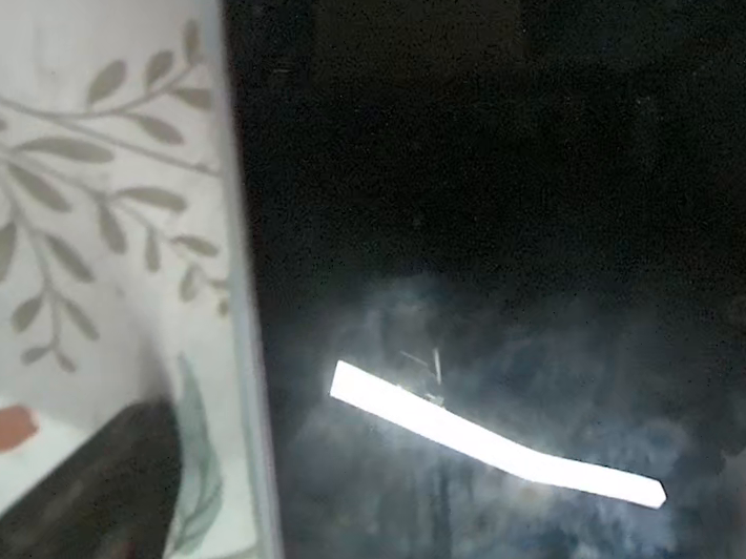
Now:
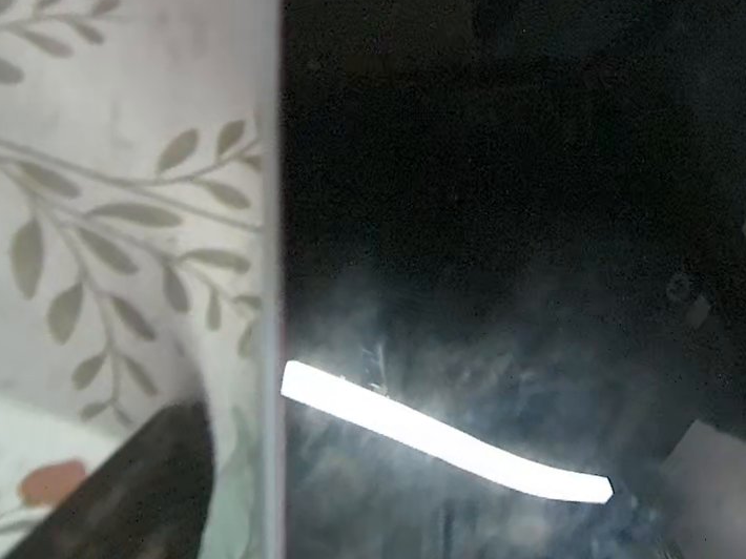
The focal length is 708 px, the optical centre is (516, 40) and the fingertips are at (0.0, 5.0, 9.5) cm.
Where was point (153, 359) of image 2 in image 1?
[93, 302]
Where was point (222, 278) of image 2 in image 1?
[158, 218]
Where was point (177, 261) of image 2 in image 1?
[110, 199]
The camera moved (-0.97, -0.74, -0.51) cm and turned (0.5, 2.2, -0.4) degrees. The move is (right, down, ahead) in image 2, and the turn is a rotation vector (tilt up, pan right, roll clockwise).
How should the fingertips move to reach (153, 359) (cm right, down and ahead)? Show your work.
Same point in image 1: (93, 302)
Lens distortion: small
With the camera's turn undone = (93, 302) rotated by (-0.5, -2.2, 0.4) degrees = (52, 312)
Parallax in x = 52 - 153 = -101 px
Pixels from centre = 52 - 516 = -464 px
Depth = (focal length * move right - pixels from centre * move ahead) / parallax = (708 * (-0.97) - (-464) * (-0.51)) / (-101) = (-686.76 - 236.64) / (-101) = -923.4 / (-101) = 9.1 cm
Right of the camera ~ -4.7 cm
Down from the camera ~ 3.9 cm
From the fingertips = (right, down, depth) - fingertips = (-4.7, 3.9, 9.1) - (0.0, 5.0, 9.5) = (-4.7, -1.1, -0.4) cm
Between the fingers? maybe
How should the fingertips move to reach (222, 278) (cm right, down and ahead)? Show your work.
Same point in image 1: (158, 218)
Lens distortion: small
With the camera's turn undone = (158, 218) rotated by (-0.5, -2.2, 0.4) degrees = (121, 226)
Parallax in x = 121 - 222 = -101 px
Pixels from centre = 121 - 516 = -395 px
Depth = (focal length * move right - pixels from centre * move ahead) / parallax = (708 * (-0.97) - (-395) * (-0.51)) / (-101) = (-686.76 - 201.45) / (-101) = -888.21 / (-101) = 8.8 cm
Right of the camera ~ -3.6 cm
Down from the camera ~ 2.8 cm
From the fingertips = (right, down, depth) - fingertips = (-3.6, 2.8, 8.8) - (0.0, 5.0, 9.5) = (-3.6, -2.2, -0.7) cm
Between the fingers? no
